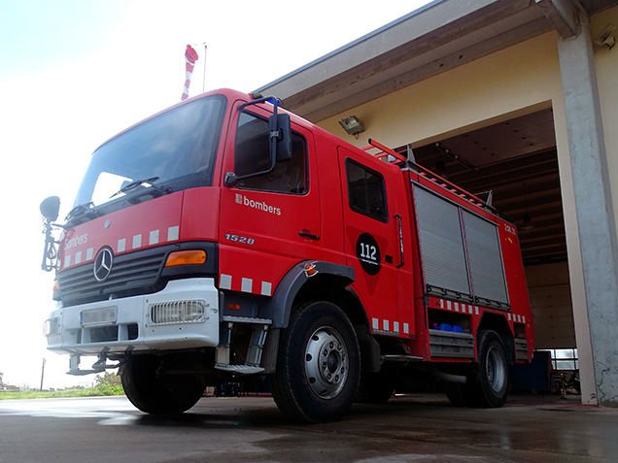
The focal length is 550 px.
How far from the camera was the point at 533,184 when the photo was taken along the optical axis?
1494 cm

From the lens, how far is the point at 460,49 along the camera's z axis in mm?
9497

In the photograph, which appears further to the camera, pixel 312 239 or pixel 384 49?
pixel 384 49

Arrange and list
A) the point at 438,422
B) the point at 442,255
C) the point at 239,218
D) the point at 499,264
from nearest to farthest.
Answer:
1. the point at 239,218
2. the point at 438,422
3. the point at 442,255
4. the point at 499,264

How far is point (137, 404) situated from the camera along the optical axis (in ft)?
17.6

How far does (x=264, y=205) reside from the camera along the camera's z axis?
4301 millimetres

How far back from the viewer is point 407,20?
914 cm

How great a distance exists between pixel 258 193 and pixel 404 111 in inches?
269

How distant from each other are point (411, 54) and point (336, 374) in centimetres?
667

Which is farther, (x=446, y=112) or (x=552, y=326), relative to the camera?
(x=552, y=326)

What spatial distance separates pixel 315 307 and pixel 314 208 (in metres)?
0.87

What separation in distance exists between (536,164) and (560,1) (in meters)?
6.19

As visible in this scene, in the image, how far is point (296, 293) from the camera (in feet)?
14.1

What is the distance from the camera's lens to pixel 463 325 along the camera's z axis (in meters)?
6.80

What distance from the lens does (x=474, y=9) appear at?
8345mm

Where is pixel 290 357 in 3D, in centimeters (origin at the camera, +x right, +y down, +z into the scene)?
(-14, 94, 409)

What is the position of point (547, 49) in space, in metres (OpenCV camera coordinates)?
(3.70, -2.83, 8.73)

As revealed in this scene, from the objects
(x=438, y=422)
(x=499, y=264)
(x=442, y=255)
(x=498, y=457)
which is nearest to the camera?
(x=498, y=457)

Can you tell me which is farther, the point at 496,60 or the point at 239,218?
the point at 496,60

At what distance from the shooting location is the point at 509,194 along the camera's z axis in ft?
51.9

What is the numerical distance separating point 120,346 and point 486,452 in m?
2.59

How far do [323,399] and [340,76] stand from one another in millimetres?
7255

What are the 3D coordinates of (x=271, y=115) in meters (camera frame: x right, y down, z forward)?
(-0.29, -0.89, 4.30)
